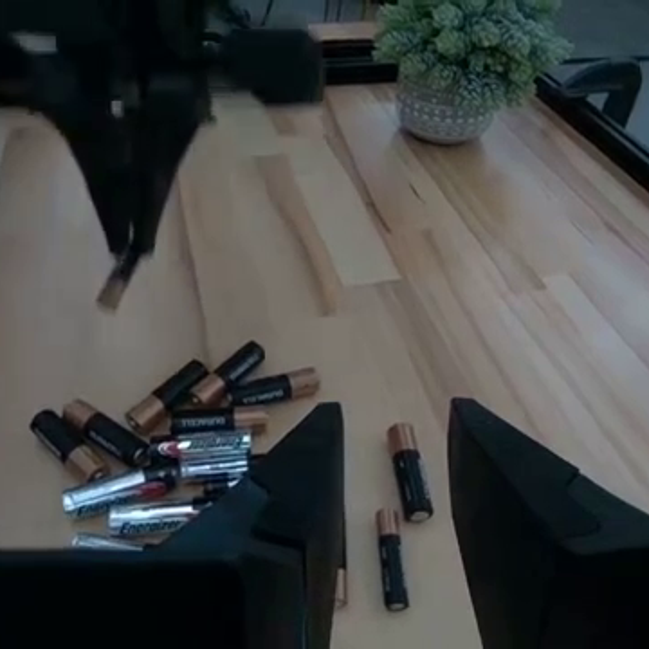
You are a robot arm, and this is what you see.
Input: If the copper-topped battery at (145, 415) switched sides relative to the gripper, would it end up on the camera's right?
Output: yes
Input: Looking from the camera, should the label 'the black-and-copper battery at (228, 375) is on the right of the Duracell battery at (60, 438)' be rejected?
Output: no
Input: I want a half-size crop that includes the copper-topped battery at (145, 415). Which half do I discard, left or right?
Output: right
